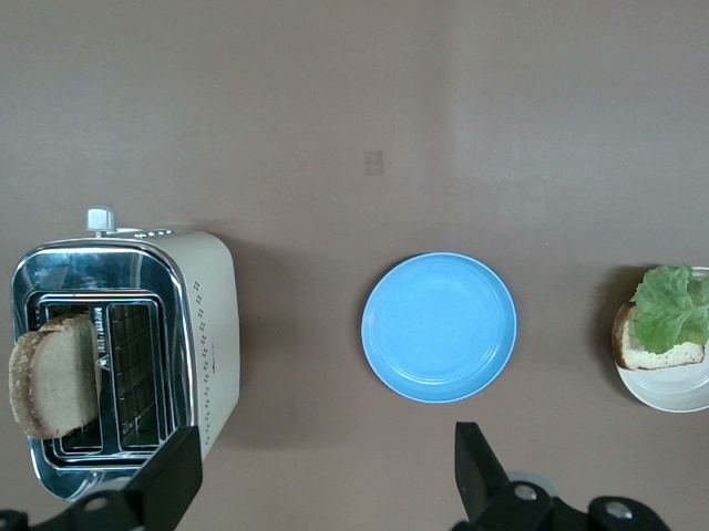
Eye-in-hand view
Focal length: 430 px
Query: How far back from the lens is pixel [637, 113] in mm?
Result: 534
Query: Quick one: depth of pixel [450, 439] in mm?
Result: 592
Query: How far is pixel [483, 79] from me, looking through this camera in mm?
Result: 523
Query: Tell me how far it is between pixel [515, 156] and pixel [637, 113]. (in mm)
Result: 162
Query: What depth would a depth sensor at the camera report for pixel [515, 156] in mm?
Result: 538
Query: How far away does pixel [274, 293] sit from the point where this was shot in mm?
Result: 555
